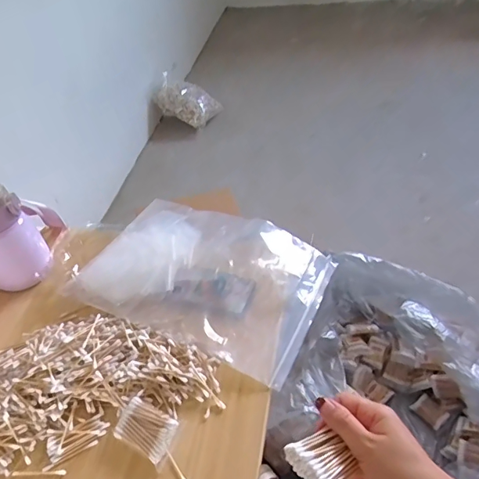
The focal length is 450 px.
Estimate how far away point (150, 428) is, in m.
0.56
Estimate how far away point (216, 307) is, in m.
0.74
